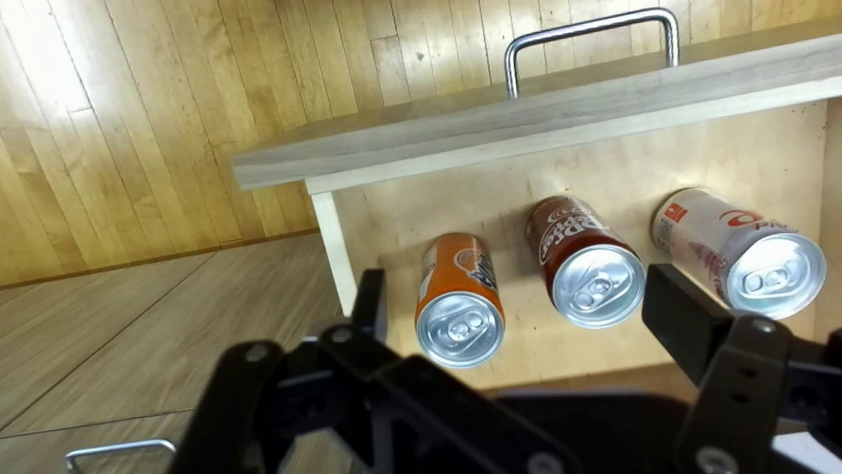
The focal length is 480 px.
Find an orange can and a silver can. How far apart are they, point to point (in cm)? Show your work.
Orange can: at (458, 297), depth ≈ 28.7 cm
Silver can: at (740, 254), depth ≈ 27.1 cm
Gap in the image plane ≈ 15.9 cm
Depth gap = 28.7 - 27.1 = 1.6 cm
Straight-line distance = sqrt(gap in the image plane^2 + depth gap^2) = sqrt(15.9^2 + 1.6^2) = 16.0 cm
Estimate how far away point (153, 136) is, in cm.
109.1
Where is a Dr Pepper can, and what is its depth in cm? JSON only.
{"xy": [585, 263], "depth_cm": 28.0}
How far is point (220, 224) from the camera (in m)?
1.139
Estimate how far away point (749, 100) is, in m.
0.247
